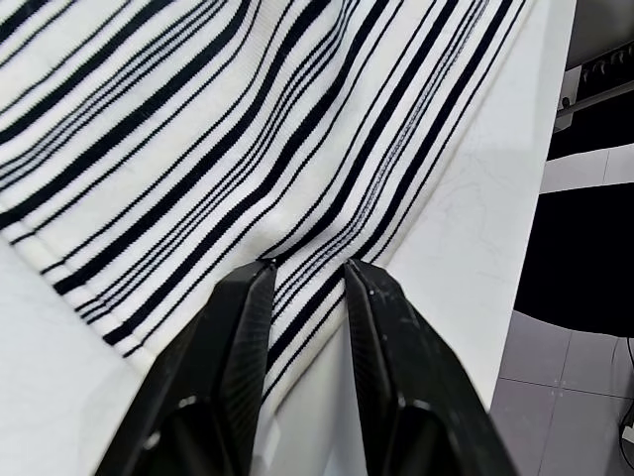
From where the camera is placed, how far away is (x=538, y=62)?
0.130 m

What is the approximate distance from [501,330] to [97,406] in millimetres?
147

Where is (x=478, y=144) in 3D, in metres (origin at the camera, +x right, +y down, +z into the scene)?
(0.064, -0.044, 0.120)

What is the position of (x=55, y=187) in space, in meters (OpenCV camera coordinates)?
(-0.071, -0.018, 0.081)

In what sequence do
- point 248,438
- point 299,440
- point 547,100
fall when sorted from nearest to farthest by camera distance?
point 248,438 < point 299,440 < point 547,100

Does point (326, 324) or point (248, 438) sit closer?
point (248, 438)

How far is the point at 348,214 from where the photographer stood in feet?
0.334

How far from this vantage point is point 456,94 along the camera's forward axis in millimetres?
115

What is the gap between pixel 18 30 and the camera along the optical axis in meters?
0.077

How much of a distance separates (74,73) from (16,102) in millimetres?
17

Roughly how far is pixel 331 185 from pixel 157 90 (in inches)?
2.29

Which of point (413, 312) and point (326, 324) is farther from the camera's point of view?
point (326, 324)

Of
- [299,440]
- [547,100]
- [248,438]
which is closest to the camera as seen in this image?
[248,438]

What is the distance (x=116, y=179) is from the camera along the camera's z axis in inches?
3.34

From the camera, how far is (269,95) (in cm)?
9.5

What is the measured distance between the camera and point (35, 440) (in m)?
0.083

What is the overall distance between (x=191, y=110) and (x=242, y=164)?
0.021m

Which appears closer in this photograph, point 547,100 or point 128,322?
point 128,322

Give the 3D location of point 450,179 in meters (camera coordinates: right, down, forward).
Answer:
(0.051, -0.029, 0.116)

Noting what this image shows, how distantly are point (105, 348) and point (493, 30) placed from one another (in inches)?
7.03

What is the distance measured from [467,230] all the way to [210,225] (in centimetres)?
9.6

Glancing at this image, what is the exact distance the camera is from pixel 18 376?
0.266 ft

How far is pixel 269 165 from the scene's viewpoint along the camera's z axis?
96 mm
